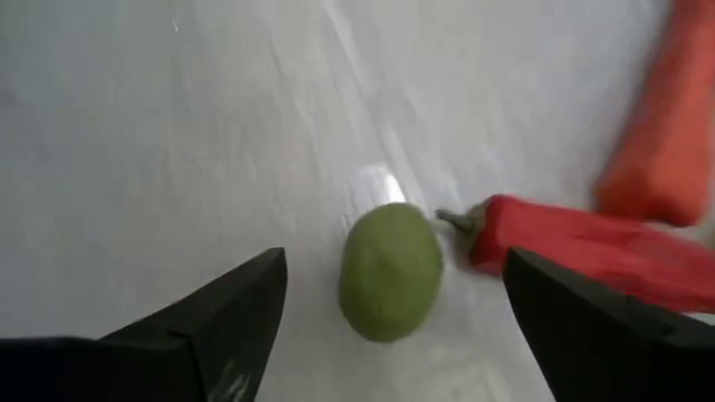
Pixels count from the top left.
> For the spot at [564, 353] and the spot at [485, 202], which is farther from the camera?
The spot at [485, 202] is farther.
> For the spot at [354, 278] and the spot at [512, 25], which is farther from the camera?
The spot at [512, 25] is farther.
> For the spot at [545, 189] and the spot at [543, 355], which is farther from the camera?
The spot at [545, 189] is farther.
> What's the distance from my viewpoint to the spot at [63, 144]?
18.5 centimetres or so.
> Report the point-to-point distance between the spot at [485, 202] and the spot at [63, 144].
I get 21.3 centimetres.
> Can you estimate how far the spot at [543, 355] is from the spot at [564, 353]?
Just about 0.8 centimetres.
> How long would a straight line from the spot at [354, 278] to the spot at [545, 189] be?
Looks like 11.4 centimetres.
